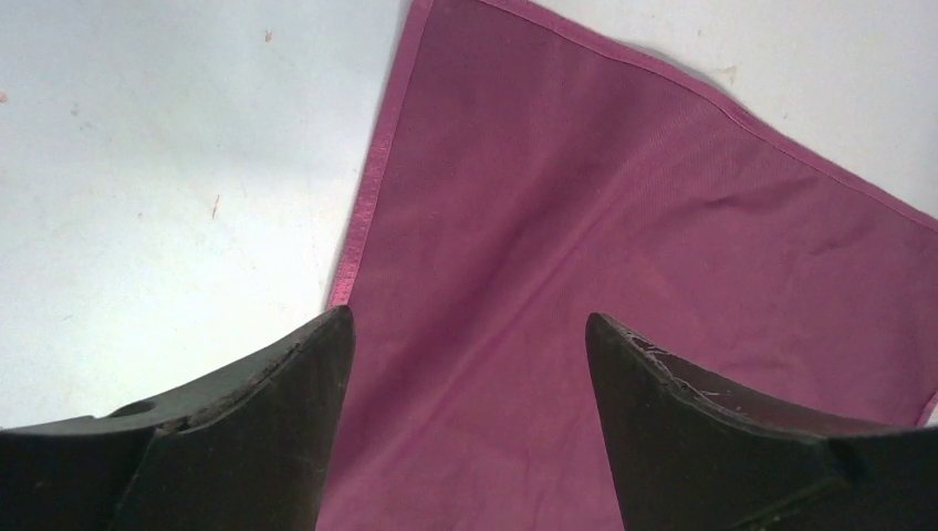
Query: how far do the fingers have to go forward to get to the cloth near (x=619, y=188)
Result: 9.9 centimeters
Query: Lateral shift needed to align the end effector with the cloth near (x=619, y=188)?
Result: 7.6 centimeters to the right
